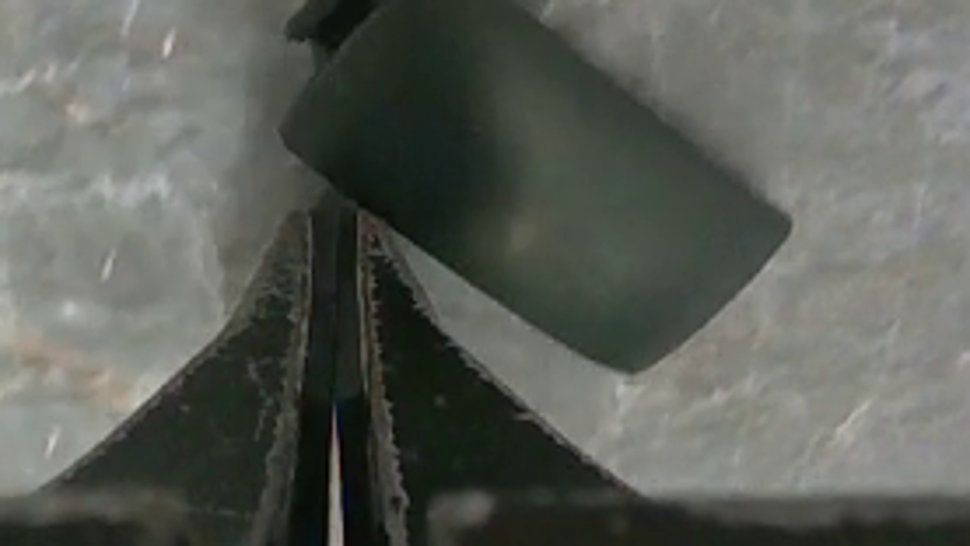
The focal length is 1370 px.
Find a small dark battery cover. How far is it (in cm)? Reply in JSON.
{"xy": [453, 120], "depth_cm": 14.7}
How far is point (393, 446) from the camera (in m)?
0.084
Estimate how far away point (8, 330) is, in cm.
15.2
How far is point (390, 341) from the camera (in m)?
0.106
